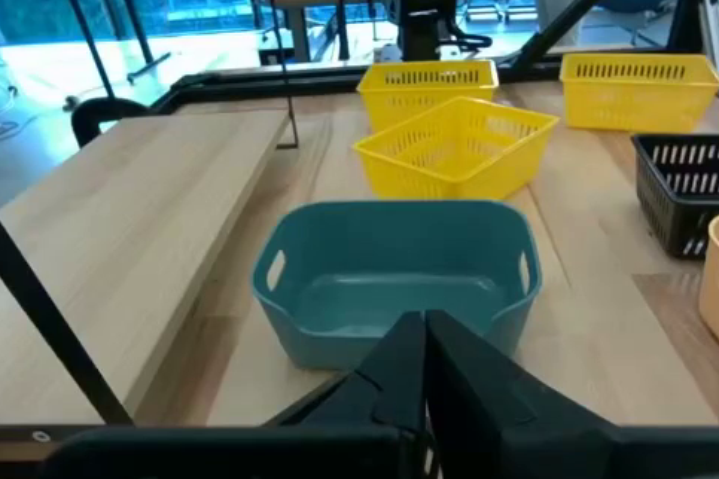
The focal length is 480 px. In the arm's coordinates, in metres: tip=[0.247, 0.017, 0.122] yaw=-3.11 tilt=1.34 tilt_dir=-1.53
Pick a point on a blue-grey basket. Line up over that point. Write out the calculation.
Blue-grey basket: at (395, 281)
Spot straight below the gripper: below the image
Gap right in the image ≈ -0.006 m
Gap up in the image ≈ 0.192 m
Image right, in the arm's axes = (cos(yaw), sin(yaw)) = (cos(-3.11), sin(-3.11)) = (-1.000, -0.032)
Image up, in the arm's axes = (-sin(yaw), cos(yaw)) = (0.032, -1.000)
Move = gap right × image right + gap up × image up = -0.006 × (-1.000, -0.032) + 0.192 × (0.032, -1.000) = (0.012, -0.192) m
Goal = tip + move = (0.247, 0.017) + (0.012, -0.192) = (0.259, -0.175) m
Distance to move = √(0.012² + (-0.192)²) = 0.192 m
Lined up already (within 0.02 m)? 0.192 ≥ 0.02, so no
